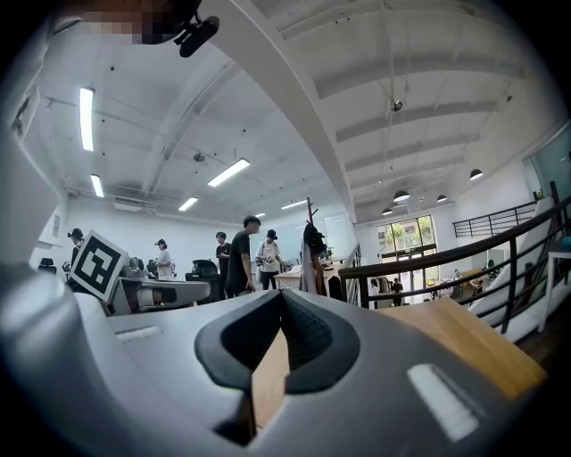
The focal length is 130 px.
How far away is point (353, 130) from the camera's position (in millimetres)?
2451

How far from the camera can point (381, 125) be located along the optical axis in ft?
7.019

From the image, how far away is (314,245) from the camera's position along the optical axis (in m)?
1.186
